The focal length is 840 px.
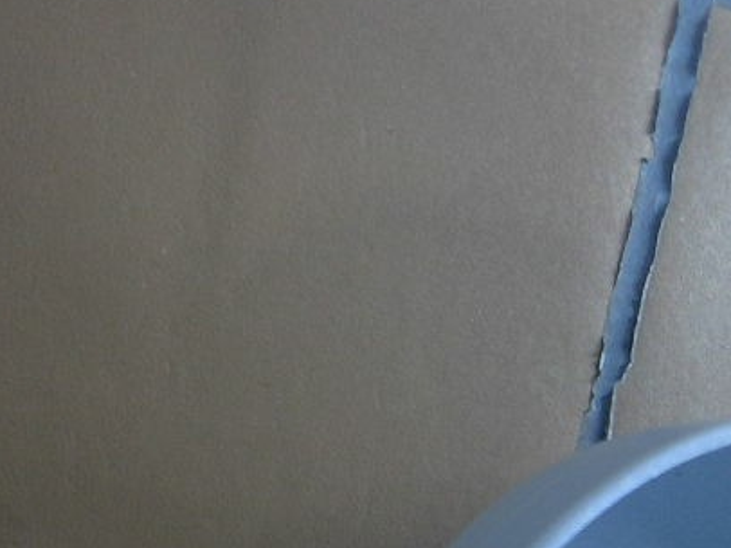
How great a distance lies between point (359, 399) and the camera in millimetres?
190

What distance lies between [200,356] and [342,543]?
0.054 metres

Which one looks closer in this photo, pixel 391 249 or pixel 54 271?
pixel 54 271

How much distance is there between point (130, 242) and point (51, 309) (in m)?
0.021

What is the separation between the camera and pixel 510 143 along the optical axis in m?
0.201

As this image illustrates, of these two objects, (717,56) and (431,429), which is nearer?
(431,429)

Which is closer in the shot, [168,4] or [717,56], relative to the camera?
[168,4]

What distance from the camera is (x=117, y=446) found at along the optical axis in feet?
0.570

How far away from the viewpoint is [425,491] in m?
0.195

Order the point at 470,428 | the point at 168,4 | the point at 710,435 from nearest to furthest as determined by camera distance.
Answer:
the point at 710,435 → the point at 168,4 → the point at 470,428

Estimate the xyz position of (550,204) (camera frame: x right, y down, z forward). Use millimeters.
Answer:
(44, -16, 205)

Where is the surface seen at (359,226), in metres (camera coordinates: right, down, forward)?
(-0.002, -0.011, 0.190)

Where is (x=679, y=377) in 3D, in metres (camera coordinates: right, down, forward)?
(0.079, 0.026, 0.216)

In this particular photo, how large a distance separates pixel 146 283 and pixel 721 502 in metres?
0.127

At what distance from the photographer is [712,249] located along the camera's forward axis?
0.218 meters

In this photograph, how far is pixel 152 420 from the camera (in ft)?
0.577

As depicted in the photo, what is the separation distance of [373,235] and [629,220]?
0.066 meters

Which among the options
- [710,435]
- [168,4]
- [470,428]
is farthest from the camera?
[470,428]

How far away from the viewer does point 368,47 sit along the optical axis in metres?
0.191

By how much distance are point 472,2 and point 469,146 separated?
0.033 meters

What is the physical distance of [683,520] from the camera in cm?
17.8

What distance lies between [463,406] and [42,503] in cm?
9.7

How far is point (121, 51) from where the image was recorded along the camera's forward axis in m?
0.174
